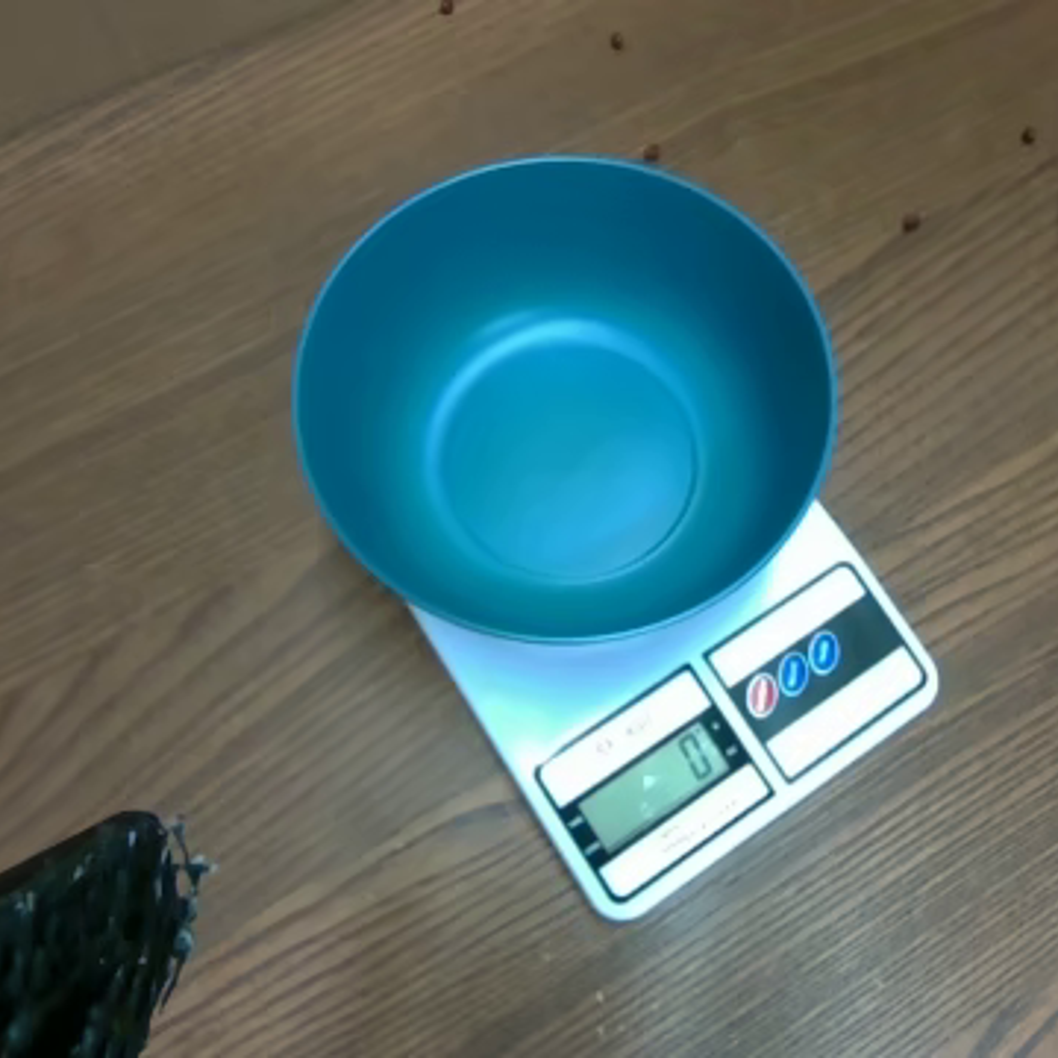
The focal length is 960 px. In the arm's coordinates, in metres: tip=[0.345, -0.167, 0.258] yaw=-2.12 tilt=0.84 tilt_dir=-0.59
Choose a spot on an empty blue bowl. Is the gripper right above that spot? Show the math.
Empty blue bowl: at (571, 398)
Spot straight below the gripper: (603, 898)
Offset right in the image ≈ -0.017 m
Offset up in the image ≈ 0.176 m
Image right, in the arm's axes = (cos(yaw), sin(yaw)) = (cos(-2.12), sin(-2.12)) = (-0.522, -0.853)
Image up, in the arm's axes = (-sin(yaw), cos(yaw)) = (0.853, -0.522)
Move = offset right × image right + offset up × image up = -0.017 × (-0.522, -0.853) + 0.176 × (0.853, -0.522) = (0.159, -0.077) m
Goal = tip + move = (0.345, -0.167) + (0.159, -0.077) = (0.504, -0.244) m
Distance to move = √(0.159² + (-0.077)²) = 0.177 m
Lined up (within 0.02 m)? 0.177 ≥ 0.02, so no
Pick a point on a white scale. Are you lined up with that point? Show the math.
White scale: at (806, 692)
Spot straight below the gripper: (603, 898)
Offset right in the image ≈ 0.072 m
Offset up in the image ≈ 0.071 m
Image right, in the arm's axes = (cos(yaw), sin(yaw)) = (cos(-2.12), sin(-2.12)) = (-0.522, -0.853)
Image up, in the arm's axes = (-sin(yaw), cos(yaw)) = (0.853, -0.522)
Move = offset right × image right + offset up × image up = 0.072 × (-0.522, -0.853) + 0.071 × (0.853, -0.522) = (0.023, -0.098) m
Goal = tip + move = (0.345, -0.167) + (0.023, -0.098) = (0.368, -0.265) m
Distance to move = √(0.023² + (-0.098)²) = 0.101 m
Lined up (within 0.02 m)? 0.101 ≥ 0.02, so no
